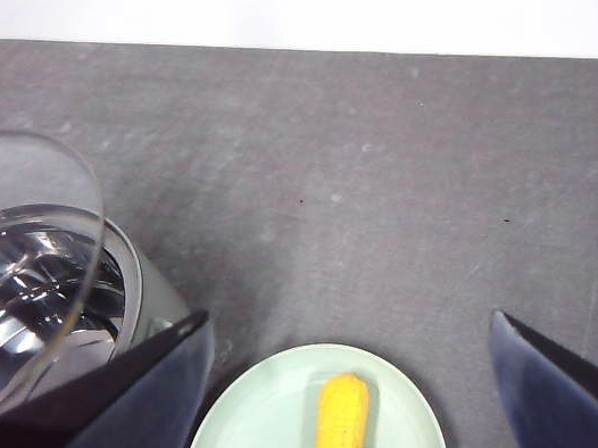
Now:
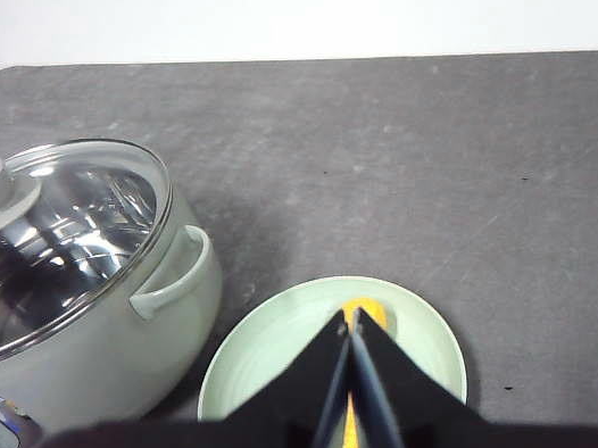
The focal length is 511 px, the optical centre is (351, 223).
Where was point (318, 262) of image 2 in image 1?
[297, 314]
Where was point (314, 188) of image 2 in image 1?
[290, 221]
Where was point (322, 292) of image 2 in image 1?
[303, 359]
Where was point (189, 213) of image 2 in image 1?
[161, 297]
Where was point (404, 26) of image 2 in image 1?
[383, 21]
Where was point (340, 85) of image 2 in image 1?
[314, 87]
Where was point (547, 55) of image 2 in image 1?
[532, 61]
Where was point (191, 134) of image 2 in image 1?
[154, 144]
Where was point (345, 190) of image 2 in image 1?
[322, 225]
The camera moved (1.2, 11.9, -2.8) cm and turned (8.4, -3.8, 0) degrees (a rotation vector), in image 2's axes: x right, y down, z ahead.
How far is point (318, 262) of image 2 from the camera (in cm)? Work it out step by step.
Match in image 1: (297, 314)
Lens distortion: small
Without the rotation = (297, 314) rotated by (-8.4, 3.8, 0) degrees = (330, 393)
Parallax in y = 393 − 262 = 131 px
Pixels from centre = 393 − 223 = 170 px
Depth = (focal length × move down − pixels from centre × move ahead) ÷ parallax = (511 × 11.9 − 170 × (-2.8)) ÷ 131 = (6080.9 − (-476)) ÷ 131 = 6556.9 ÷ 131 = 50.1 cm
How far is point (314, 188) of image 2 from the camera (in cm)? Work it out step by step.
Match in image 1: (290, 221)
Lens distortion: small
Without the rotation = (290, 221) rotated by (-8.4, 3.8, 0) degrees = (324, 296)
Parallax in y = 296 − 188 = 108 px
Pixels from centre = 296 − 223 = 73 px
Depth = (focal length × move down − pixels from centre × move ahead) ÷ parallax = (511 × 11.9 − 73 × (-2.8)) ÷ 108 = (6080.9 − (-204.4)) ÷ 108 = 6285.3 ÷ 108 = 58.2 cm
